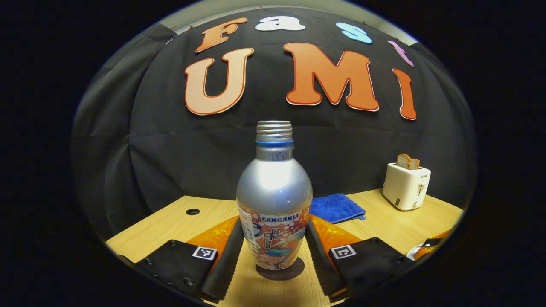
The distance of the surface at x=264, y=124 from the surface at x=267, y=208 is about 0.066 m.
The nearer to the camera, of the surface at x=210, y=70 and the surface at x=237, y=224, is the surface at x=237, y=224.
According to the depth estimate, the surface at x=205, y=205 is 0.446 m from the camera.
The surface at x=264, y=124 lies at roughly 0.094 m from the camera.
